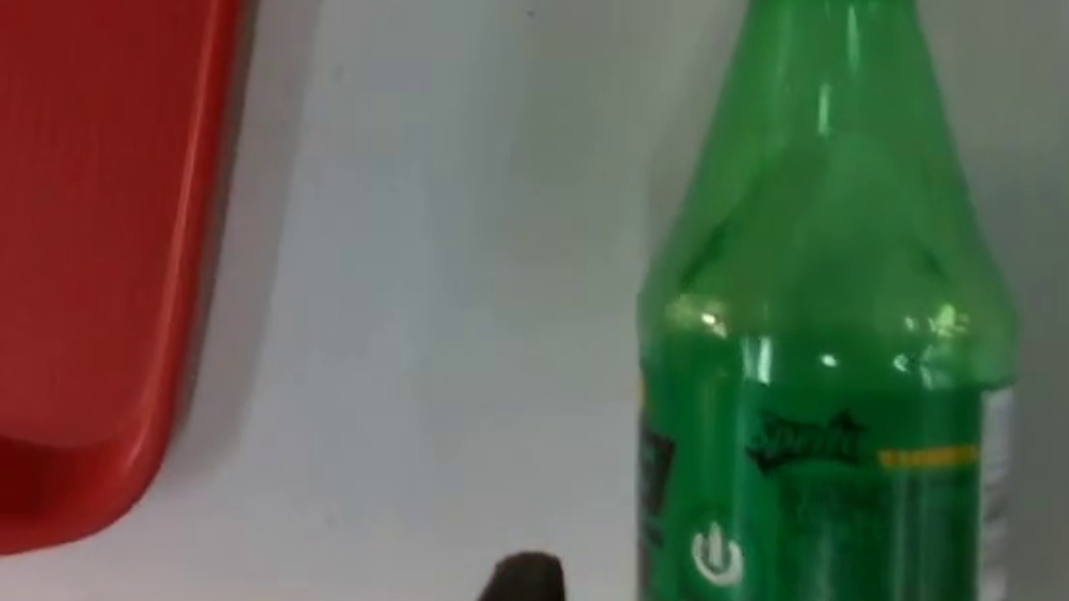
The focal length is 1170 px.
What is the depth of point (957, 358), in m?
0.175
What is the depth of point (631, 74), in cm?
22.8
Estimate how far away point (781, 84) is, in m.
0.186
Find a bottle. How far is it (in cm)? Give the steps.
Location: (826, 312)
Opposite edges: (646, 278), (1000, 278)
Size in the image = 1000 - 646 = 354 px
True size ≈ 5.7 cm
Distance from the camera = focal length × true size / size in the image = 1170 × 5.7 / 354 = 18.8 cm
